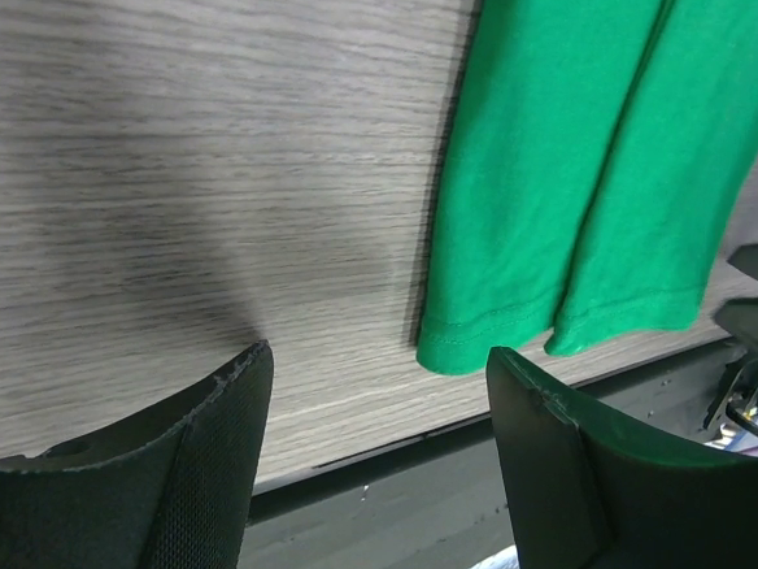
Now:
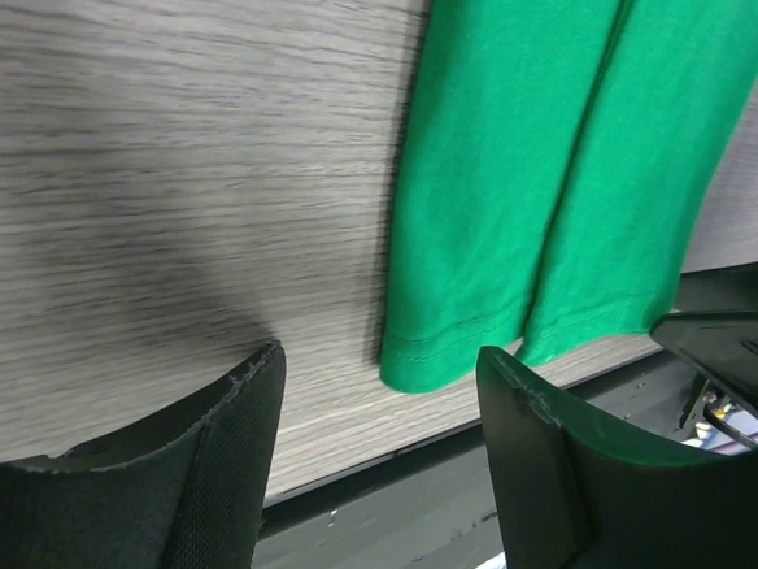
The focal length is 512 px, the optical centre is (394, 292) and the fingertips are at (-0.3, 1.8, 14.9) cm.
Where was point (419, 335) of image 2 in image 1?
[457, 319]
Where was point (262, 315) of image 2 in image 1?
[311, 293]
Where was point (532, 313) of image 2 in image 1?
[564, 304]
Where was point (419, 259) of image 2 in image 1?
[459, 246]
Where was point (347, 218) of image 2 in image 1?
[393, 205]
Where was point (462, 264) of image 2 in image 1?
[499, 253]
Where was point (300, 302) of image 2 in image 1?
[347, 283]
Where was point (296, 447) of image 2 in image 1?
[336, 422]
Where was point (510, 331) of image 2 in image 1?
[542, 321]
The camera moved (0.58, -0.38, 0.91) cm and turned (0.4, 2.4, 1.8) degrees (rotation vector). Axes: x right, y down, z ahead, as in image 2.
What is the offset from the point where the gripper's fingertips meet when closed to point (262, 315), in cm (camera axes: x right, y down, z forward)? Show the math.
Same point in image 1: (311, 293)
Lens distortion: small
Corrected for the turn = (311, 293) rotated by (-0.4, -2.4, -1.8) degrees = (289, 300)
Parallax in x = 289 − 262 = 27 px
Pixels from centre = 289 − 394 = -105 px
Depth = (focal length × move right − pixels from centre × move ahead) ÷ parallax = (512 × 0.58 − (-105) × 0.91) ÷ 27 = (296.96 − (-95.55)) ÷ 27 = 392.51 ÷ 27 = 14.5 cm
Right of the camera = (x − centre x) × depth ÷ focal length = (262 − 394) × 14.5 ÷ 512 = -3.7 cm
Down from the camera = (y − centre y) × depth ÷ focal length = (315 − 292) × 14.5 ÷ 512 = 0.7 cm
From the fingertips = (right, down, depth) − fingertips = (-3.7, 0.7, 14.5) − (-0.3, 1.8, 14.9) = (-3.4, -1.1, -0.4) cm
Is that point where the fingertips would close? maybe
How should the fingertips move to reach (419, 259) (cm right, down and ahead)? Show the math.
Same point in image 1: (459, 246)
Lens distortion: small
Corrected for the turn = (459, 246) rotated by (-0.4, -2.4, -1.8) degrees = (436, 248)
Parallax in x = 436 − 419 = 17 px
Pixels from centre = 436 − 394 = 42 px
Depth = (focal length × move right − pixels from centre × move ahead) ÷ parallax = (512 × 0.58 − 42 × 0.91) ÷ 17 = (296.96 − 38.22) ÷ 17 = 258.74 ÷ 17 = 15.2 cm
Right of the camera = (x − centre x) × depth ÷ focal length = (419 − 394) × 15.2 ÷ 512 = 0.7 cm
Down from the camera = (y − centre y) × depth ÷ focal length = (259 − 292) × 15.2 ÷ 512 = -1.0 cm
From the fingertips = (right, down, depth) − fingertips = (0.7, -1.0, 15.2) − (-0.3, 1.8, 14.9) = (1.0, -2.8, 0.3) cm
Is that point where the fingertips would close? no
